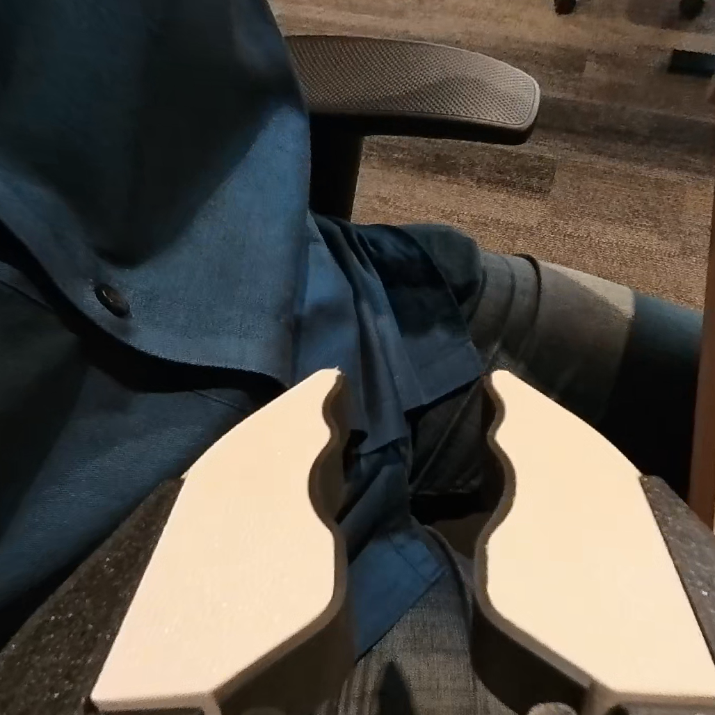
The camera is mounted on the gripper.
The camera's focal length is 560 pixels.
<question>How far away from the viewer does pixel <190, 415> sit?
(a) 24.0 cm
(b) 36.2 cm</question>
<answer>(a)</answer>
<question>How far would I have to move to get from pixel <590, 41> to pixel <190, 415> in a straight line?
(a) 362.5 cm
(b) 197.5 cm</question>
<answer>(b)</answer>
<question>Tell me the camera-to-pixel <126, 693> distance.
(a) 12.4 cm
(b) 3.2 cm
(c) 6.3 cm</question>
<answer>(c)</answer>
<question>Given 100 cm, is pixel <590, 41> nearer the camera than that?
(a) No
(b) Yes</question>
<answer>(a)</answer>
